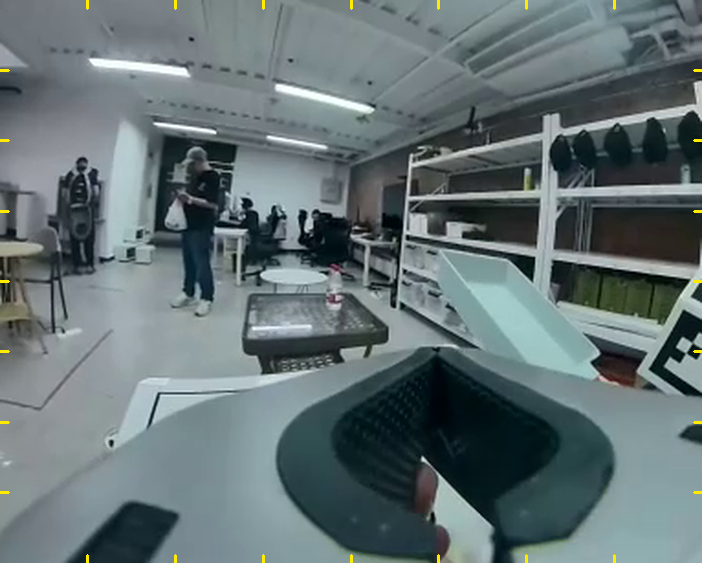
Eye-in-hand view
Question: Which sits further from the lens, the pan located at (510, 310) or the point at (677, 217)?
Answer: The point at (677, 217)

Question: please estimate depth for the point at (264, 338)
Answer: 1.17 m

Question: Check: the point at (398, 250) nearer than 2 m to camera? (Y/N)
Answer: N

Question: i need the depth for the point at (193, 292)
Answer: 3.27 m

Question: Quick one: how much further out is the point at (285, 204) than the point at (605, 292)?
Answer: 4.77 m

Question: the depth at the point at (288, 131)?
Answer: 5.17 m

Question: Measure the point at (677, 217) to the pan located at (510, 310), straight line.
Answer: 2.01 m

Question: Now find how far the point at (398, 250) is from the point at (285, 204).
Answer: 3.18 m

